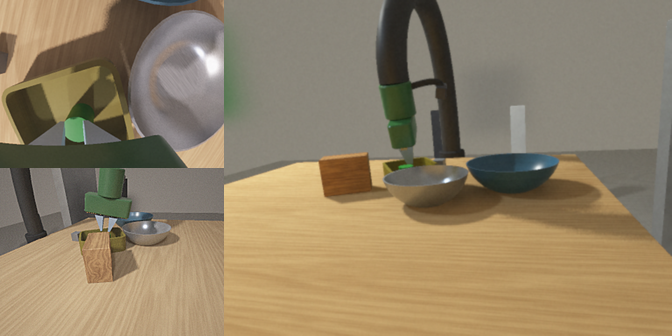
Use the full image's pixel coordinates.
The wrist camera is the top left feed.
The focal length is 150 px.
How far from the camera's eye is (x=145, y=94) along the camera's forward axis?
7.65 inches

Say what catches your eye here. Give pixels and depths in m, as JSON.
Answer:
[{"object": "bowl", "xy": [185, 80], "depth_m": 0.205}, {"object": "tray", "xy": [66, 93], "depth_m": 0.201}, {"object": "cylinder", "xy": [77, 122], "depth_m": 0.165}]

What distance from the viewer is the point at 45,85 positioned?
0.645ft

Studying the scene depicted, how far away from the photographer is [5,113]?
208 mm

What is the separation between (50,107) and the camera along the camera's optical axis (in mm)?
205

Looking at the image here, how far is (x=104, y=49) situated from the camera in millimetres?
193

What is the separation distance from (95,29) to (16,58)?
123 mm

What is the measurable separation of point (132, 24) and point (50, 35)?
11.0 centimetres

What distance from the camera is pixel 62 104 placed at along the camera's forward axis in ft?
0.67

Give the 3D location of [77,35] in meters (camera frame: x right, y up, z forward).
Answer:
(-0.043, 0.063, 0.186)

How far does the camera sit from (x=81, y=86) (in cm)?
20.0

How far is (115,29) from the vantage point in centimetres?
18.8

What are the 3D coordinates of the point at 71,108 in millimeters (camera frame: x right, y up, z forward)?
(-56, -35, 206)
